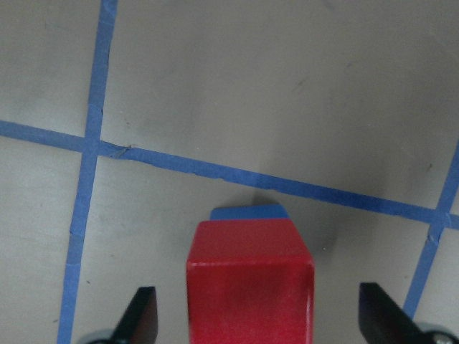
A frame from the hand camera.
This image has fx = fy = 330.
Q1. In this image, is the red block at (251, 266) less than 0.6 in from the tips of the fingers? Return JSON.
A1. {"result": false}

